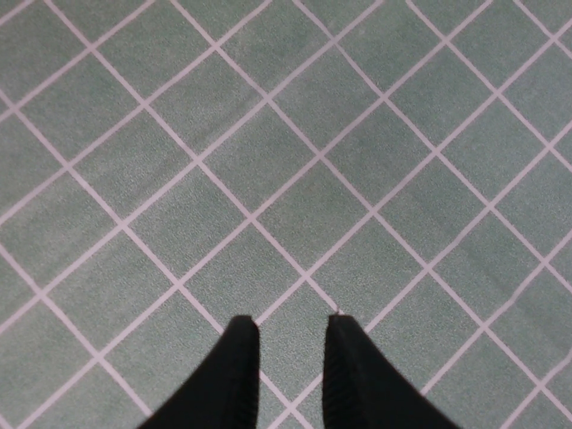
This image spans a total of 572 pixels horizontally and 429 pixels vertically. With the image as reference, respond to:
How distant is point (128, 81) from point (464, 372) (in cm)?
21.9

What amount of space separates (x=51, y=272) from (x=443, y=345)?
0.623 feet

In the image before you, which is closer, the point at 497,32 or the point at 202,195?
the point at 202,195

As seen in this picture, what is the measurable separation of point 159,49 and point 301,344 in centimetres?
16.3

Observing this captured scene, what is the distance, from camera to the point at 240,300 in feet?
0.842

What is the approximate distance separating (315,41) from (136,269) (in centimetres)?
14.8

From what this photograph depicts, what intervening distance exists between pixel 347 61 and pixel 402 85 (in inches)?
1.25

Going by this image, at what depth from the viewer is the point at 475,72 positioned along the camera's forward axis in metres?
0.292

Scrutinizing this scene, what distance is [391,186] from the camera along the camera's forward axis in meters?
0.275

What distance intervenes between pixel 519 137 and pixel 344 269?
0.391 ft

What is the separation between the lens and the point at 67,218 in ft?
0.836

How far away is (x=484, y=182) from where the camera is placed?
0.281 m

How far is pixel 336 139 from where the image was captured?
276 mm

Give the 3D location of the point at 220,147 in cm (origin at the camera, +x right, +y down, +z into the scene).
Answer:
(-3.3, -3.4, 26.9)

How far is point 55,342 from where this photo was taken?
0.244 m

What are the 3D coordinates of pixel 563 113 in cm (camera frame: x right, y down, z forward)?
(15.0, -5.5, 29.4)

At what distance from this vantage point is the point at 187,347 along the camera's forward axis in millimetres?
250

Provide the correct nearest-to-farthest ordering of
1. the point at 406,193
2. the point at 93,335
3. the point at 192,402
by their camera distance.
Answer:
the point at 192,402 → the point at 93,335 → the point at 406,193

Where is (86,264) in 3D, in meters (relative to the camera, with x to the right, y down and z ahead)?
(-0.093, 0.023, 0.252)

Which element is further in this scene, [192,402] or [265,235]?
[265,235]

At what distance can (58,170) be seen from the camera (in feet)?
0.848

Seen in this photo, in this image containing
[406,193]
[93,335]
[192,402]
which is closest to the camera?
[192,402]

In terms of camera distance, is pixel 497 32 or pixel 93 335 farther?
pixel 497 32
